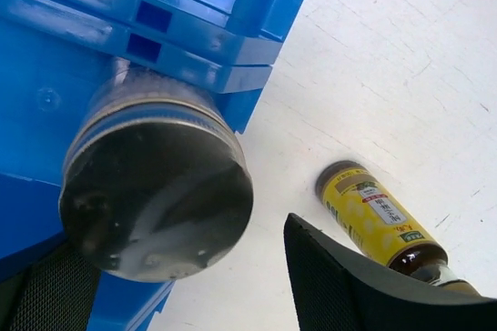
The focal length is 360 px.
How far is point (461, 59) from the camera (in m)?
0.254
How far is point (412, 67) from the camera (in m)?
0.253
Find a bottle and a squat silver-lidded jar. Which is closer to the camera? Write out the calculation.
Bottle: at (383, 230), depth ≈ 21.7 cm
Squat silver-lidded jar: at (157, 201), depth ≈ 9.9 cm
Comparison: 9.9 < 21.7
Closer: squat silver-lidded jar
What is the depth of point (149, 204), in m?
0.099
